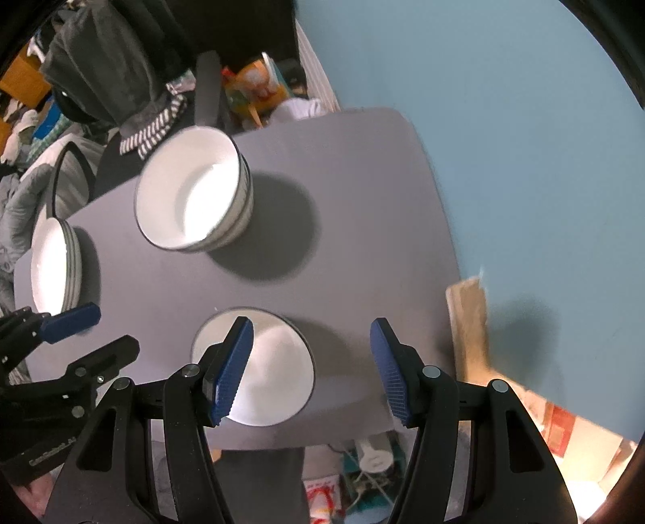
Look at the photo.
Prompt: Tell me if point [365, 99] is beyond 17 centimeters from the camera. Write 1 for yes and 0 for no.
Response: 1

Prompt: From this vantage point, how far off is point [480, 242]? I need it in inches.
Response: approx. 7.5 inches

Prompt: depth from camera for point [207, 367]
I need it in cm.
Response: approx. 8.0 centimeters

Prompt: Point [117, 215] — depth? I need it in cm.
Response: approx. 26.6 centimeters

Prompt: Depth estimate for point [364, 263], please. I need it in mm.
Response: approx. 246 millimeters

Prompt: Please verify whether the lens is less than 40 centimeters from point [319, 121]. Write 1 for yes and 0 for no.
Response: 1

